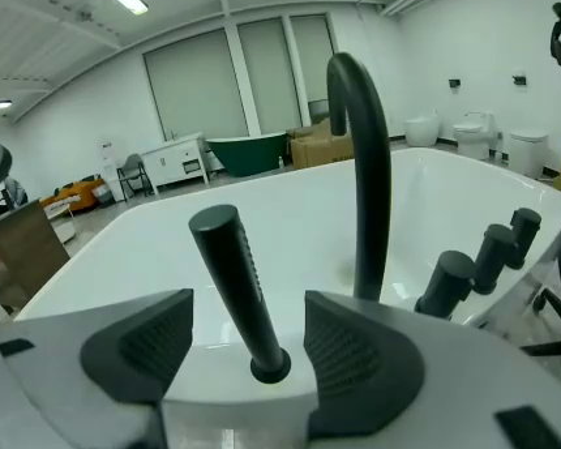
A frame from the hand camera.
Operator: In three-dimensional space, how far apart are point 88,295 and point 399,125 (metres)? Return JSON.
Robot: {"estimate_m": 4.745}
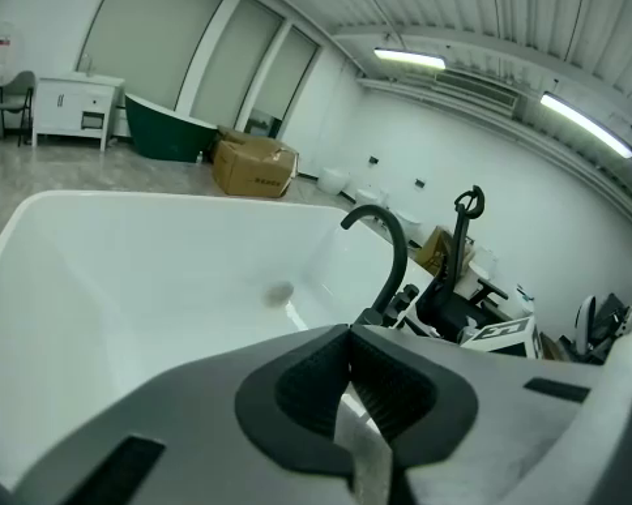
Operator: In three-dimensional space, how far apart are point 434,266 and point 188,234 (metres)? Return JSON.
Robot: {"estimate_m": 2.510}
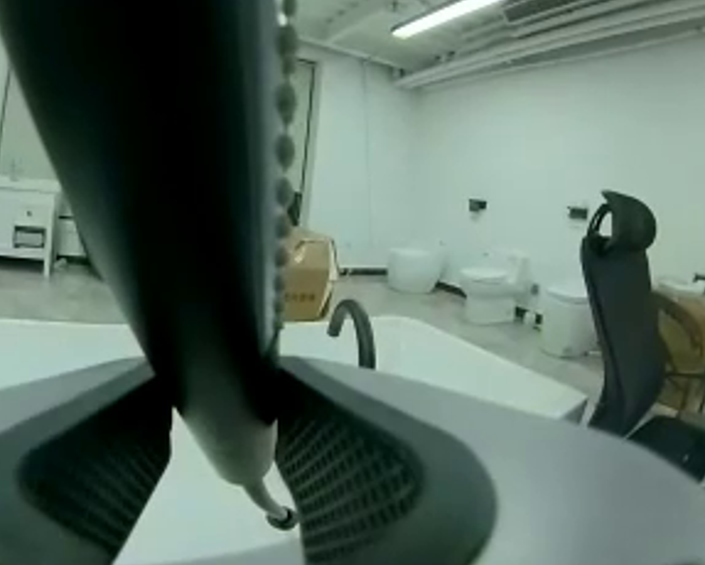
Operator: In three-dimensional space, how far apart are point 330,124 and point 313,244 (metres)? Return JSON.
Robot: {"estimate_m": 2.052}
